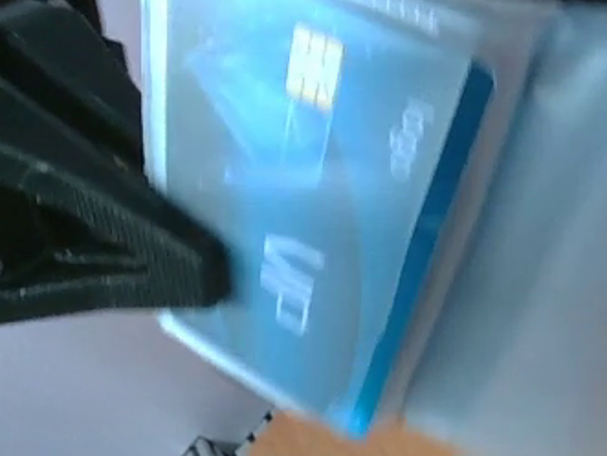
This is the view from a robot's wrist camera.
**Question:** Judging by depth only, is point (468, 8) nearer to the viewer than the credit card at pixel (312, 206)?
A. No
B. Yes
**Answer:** B

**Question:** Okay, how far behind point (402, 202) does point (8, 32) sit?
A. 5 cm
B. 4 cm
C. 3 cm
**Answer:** A

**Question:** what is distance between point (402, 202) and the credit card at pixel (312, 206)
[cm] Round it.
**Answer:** 2 cm

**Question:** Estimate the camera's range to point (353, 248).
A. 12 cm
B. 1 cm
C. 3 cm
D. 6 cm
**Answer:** A

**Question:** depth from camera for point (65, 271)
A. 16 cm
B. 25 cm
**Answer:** A

